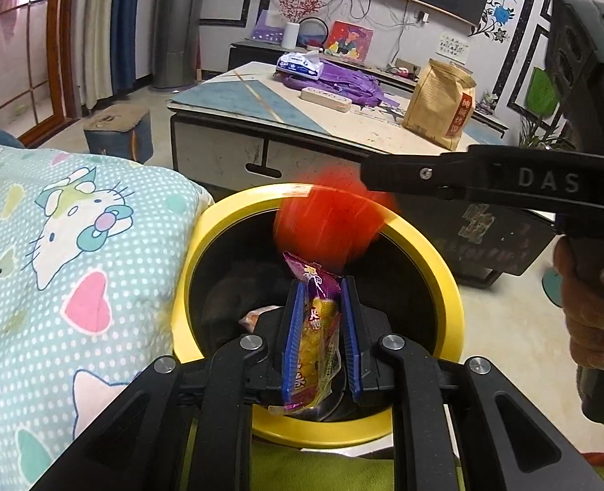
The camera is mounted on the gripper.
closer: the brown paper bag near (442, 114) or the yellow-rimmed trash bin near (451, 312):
yellow-rimmed trash bin
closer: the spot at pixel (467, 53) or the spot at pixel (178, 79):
spot at pixel (467, 53)
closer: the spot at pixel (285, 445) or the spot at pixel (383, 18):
spot at pixel (285, 445)
